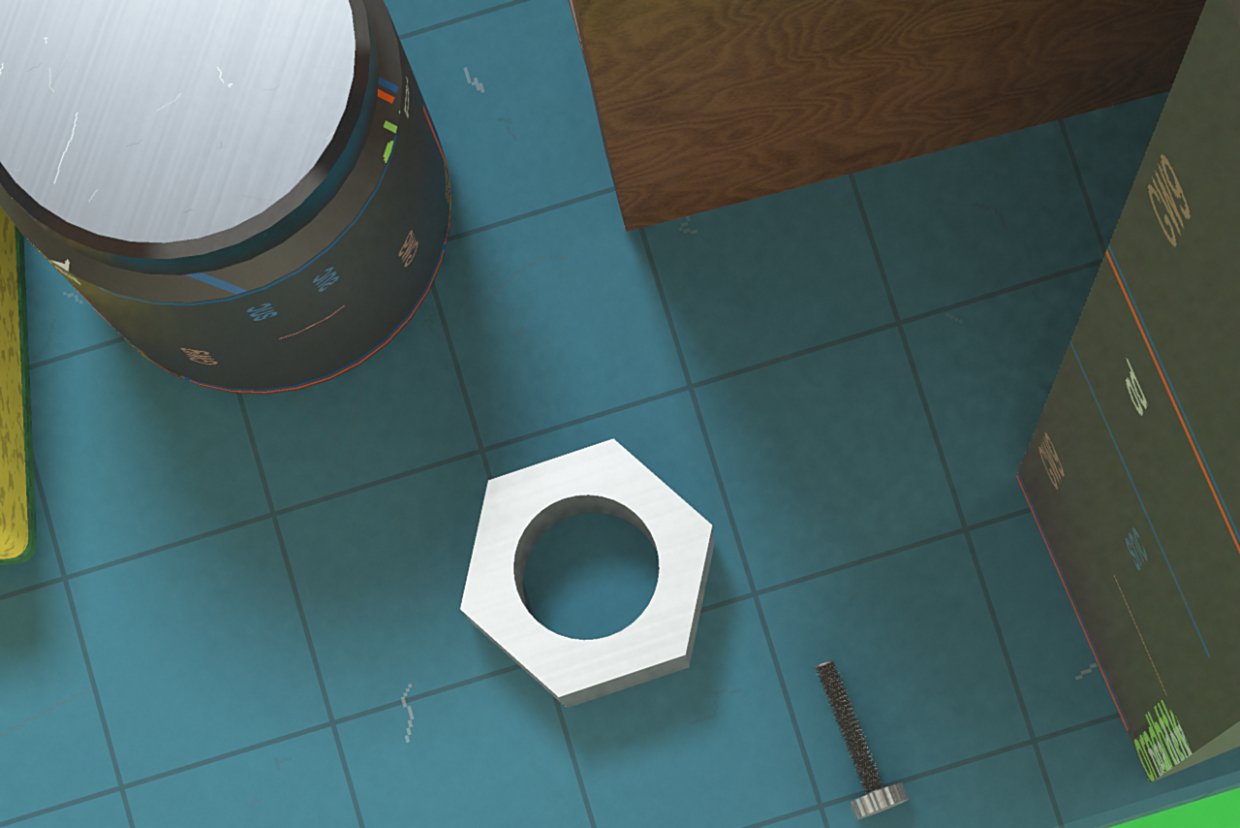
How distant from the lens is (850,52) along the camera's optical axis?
0.526 metres

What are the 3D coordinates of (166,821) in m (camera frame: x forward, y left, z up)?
(0.587, 0.078, -0.070)

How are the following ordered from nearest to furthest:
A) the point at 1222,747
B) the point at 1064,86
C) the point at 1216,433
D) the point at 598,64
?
the point at 1216,433
the point at 598,64
the point at 1222,747
the point at 1064,86

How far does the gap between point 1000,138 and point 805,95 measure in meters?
0.069

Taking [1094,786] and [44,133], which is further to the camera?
[1094,786]

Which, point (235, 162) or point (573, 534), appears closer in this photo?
point (235, 162)

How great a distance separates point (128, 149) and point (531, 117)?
11.9 cm

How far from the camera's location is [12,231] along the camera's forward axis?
597mm

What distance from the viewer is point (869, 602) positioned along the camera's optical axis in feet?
1.929

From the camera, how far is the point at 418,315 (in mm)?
601

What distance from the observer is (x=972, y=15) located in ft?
1.713

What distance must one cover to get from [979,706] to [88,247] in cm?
17.8

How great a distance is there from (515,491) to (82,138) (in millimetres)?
108

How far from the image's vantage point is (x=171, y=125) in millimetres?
503

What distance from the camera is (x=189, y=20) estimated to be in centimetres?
50.6

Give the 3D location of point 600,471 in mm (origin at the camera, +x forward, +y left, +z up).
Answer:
(574, 3, -10)

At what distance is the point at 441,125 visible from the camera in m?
0.607
